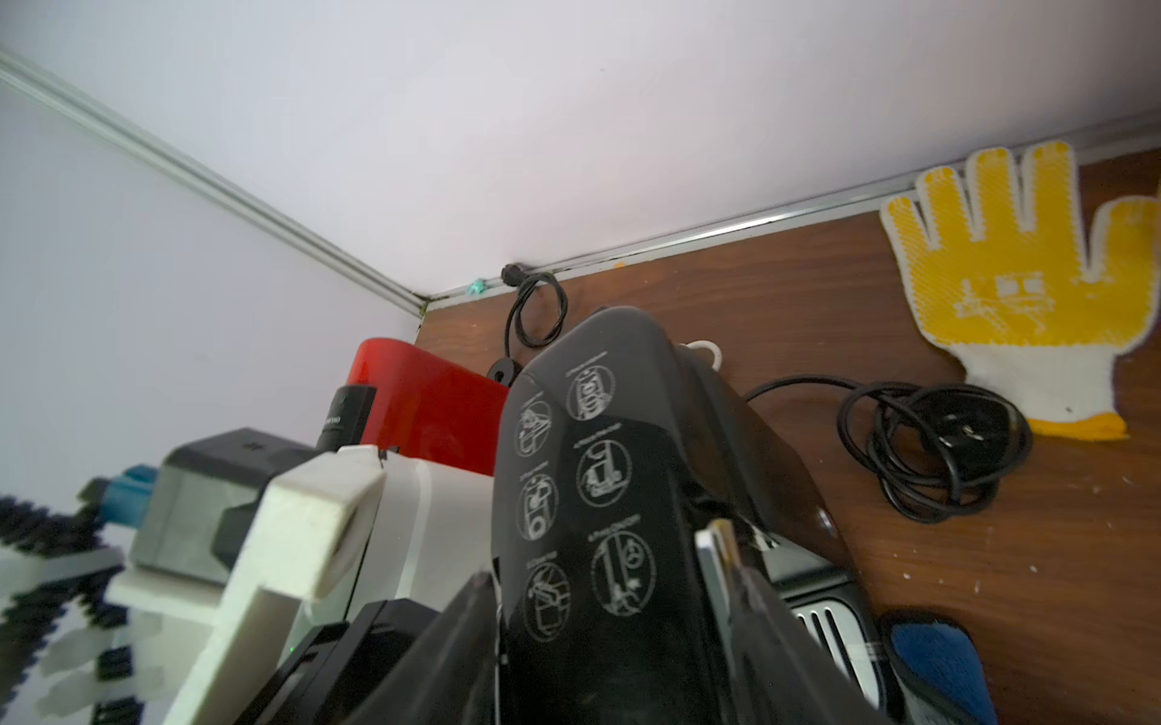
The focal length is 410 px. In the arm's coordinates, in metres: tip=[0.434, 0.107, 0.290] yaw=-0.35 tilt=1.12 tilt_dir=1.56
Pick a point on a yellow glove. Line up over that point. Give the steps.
Yellow glove: at (1034, 308)
Going straight down, the gripper lands at: (817, 623)
Gap right in the image ≈ 0.184 m
Gap up in the image ≈ 0.173 m
Image right, in the arm's axes = (cos(yaw), sin(yaw)) = (cos(-0.35), sin(-0.35)) = (0.939, -0.343)
Image up, in the arm's axes = (-sin(yaw), cos(yaw)) = (0.343, 0.939)
Move = gap right × image right + gap up × image up = 0.184 × (0.939, -0.343) + 0.173 × (0.343, 0.939) = (0.232, 0.099) m
New position = tip + move = (0.434, 0.107) + (0.232, 0.099) = (0.666, 0.206) m
Distance to move = √(0.232² + 0.099²) = 0.252 m
Already lined up (within 0.02 m)? 0.252 ≥ 0.02, so no
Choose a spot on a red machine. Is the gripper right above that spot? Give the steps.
Red machine: at (413, 403)
Going straight down, the gripper lands at: (817, 623)
Gap right in the image ≈ -0.313 m
Gap up in the image ≈ 0.181 m
Image right, in the arm's axes = (cos(yaw), sin(yaw)) = (cos(-0.35), sin(-0.35)) = (0.939, -0.343)
Image up, in the arm's axes = (-sin(yaw), cos(yaw)) = (0.343, 0.939)
Move = gap right × image right + gap up × image up = -0.313 × (0.939, -0.343) + 0.181 × (0.343, 0.939) = (-0.232, 0.277) m
New position = tip + move = (0.434, 0.107) + (-0.232, 0.277) = (0.202, 0.384) m
Distance to move = √((-0.232)² + 0.277²) = 0.361 m
Lined up (within 0.02 m)? 0.361 ≥ 0.02, so no
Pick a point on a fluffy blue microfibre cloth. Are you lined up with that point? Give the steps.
Fluffy blue microfibre cloth: at (937, 650)
Going straight down, the gripper lands at: (817, 623)
Gap right in the image ≈ 0.065 m
Gap up in the image ≈ -0.015 m
Image right, in the arm's axes = (cos(yaw), sin(yaw)) = (cos(-0.35), sin(-0.35)) = (0.939, -0.343)
Image up, in the arm's axes = (-sin(yaw), cos(yaw)) = (0.343, 0.939)
Move = gap right × image right + gap up × image up = 0.065 × (0.939, -0.343) + (-0.015) × (0.343, 0.939) = (0.056, -0.036) m
New position = tip + move = (0.434, 0.107) + (0.056, -0.036) = (0.490, 0.071) m
Distance to move = √(0.056² + (-0.036)²) = 0.067 m
Lined up (within 0.02 m)? 0.067 ≥ 0.02, so no
